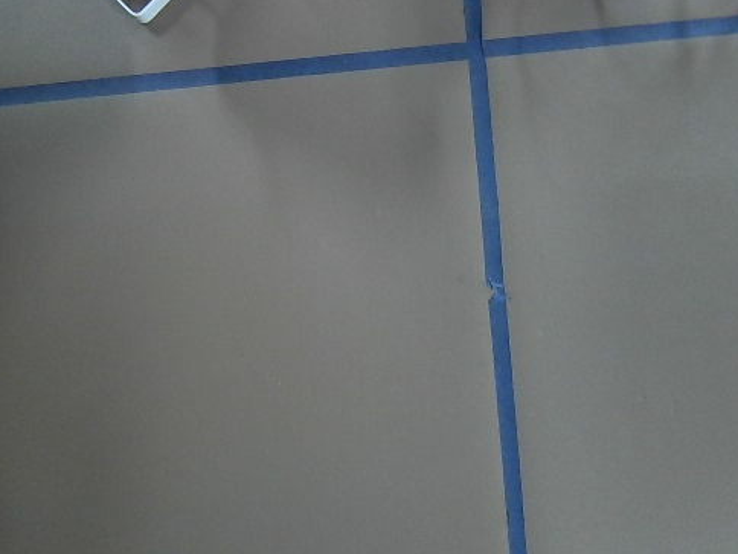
<question>What's the camera's distance to the spot at (635,504)?
(A) 135.7 centimeters (B) 246.7 centimeters (C) 74.6 centimeters (D) 41.0 centimeters</question>
<answer>D</answer>
<question>What's the depth to the spot at (670,75)?
(A) 57.9 centimeters (B) 39.6 centimeters</question>
<answer>B</answer>
<question>Estimate the distance between the camera and the spot at (578,191).
(A) 85.5 centimeters (B) 39.9 centimeters</question>
<answer>B</answer>
<question>Depth estimate for the spot at (409,188), please.
(A) 18.4 centimeters (B) 3.9 centimeters (C) 39.8 centimeters (D) 8.5 centimeters</question>
<answer>C</answer>
<question>Estimate the camera's range to the spot at (311,211).
(A) 18.9 centimeters (B) 84.0 centimeters (C) 177.1 centimeters (D) 39.8 centimeters</question>
<answer>D</answer>
